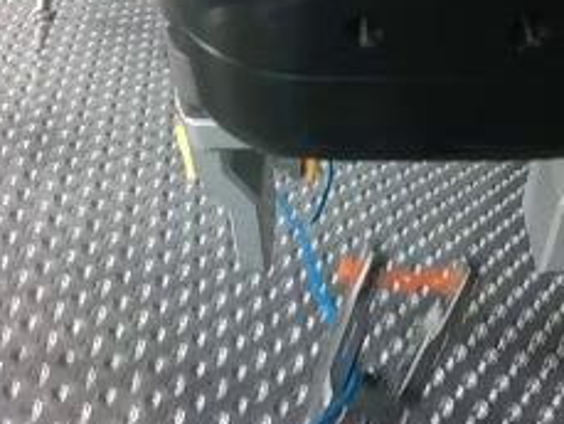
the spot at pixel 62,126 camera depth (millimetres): 511
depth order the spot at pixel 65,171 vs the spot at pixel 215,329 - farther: spot at pixel 65,171
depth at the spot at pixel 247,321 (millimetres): 405
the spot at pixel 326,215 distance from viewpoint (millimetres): 504
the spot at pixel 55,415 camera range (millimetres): 332
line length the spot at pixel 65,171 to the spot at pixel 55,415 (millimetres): 184
